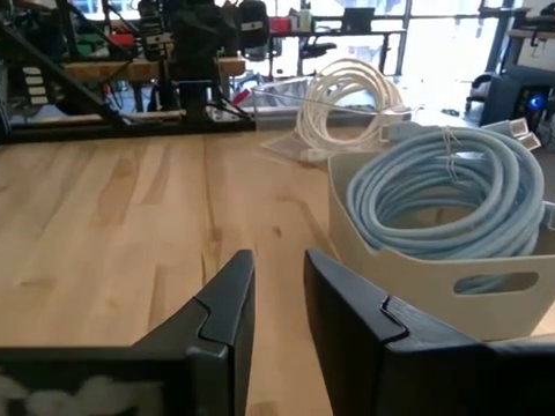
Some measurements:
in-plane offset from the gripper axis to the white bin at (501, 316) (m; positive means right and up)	[0.161, -0.105]
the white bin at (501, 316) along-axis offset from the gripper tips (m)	0.119
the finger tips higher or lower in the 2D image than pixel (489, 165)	lower
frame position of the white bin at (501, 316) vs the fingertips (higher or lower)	lower
